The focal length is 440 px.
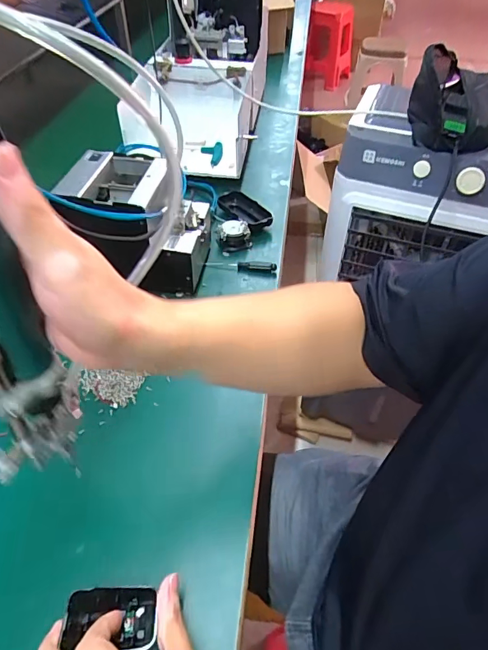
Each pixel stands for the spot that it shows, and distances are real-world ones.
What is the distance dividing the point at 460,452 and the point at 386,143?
556 millimetres

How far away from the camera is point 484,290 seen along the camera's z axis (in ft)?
0.989

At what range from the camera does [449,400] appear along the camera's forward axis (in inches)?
12.43

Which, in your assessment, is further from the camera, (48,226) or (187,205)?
(187,205)

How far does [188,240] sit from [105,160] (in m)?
0.163

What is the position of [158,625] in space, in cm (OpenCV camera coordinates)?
(-6.5, 22.7, 33.9)

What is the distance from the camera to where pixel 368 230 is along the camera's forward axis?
781mm

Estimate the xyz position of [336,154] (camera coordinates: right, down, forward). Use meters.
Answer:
(0.402, -0.745, 1.888)

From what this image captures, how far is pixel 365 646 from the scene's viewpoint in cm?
36.7

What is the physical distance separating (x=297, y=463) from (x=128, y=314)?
420 mm

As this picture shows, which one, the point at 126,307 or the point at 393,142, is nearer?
the point at 126,307

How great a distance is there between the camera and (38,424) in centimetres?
34.6

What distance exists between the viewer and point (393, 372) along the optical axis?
1.297 ft

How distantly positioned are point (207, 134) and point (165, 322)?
799mm

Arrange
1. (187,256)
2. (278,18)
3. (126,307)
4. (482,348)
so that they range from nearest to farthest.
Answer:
(126,307) < (482,348) < (187,256) < (278,18)

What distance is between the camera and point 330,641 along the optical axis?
0.435 metres

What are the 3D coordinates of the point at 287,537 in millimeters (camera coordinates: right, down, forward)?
(54, 262, 549)

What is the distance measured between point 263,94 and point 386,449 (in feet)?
3.351

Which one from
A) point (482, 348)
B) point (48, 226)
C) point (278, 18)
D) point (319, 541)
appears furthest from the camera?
point (278, 18)

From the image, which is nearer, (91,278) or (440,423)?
(91,278)

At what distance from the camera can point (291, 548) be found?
0.542m

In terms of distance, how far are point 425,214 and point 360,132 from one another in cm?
17.2

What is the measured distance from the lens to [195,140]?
965mm
